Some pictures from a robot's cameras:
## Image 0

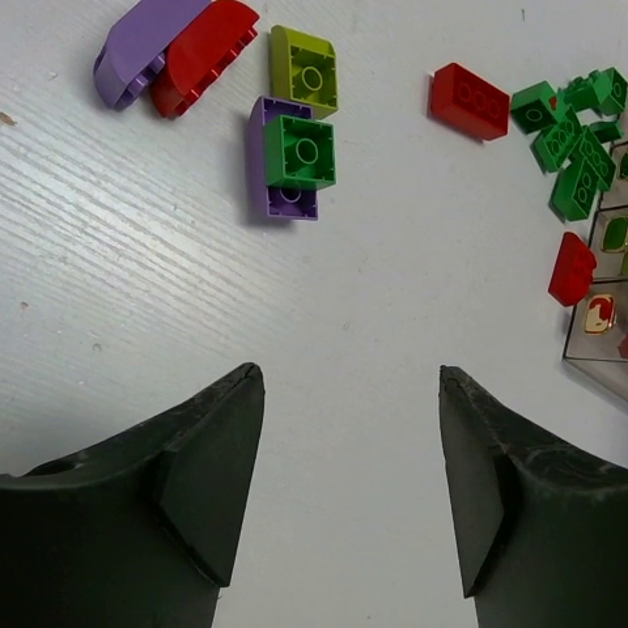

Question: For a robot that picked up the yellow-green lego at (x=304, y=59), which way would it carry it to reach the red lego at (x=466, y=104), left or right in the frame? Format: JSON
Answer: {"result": "right"}

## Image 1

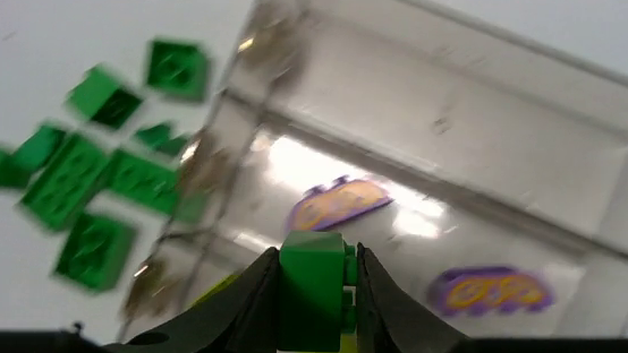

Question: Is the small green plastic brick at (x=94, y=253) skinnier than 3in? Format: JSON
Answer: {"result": true}

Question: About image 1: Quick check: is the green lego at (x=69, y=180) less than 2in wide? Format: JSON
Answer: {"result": true}

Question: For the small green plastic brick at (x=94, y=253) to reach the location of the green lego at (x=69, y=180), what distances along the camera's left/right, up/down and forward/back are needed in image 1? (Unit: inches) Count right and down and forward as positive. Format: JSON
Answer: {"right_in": -1.0, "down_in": -1.8, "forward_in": 0.6}

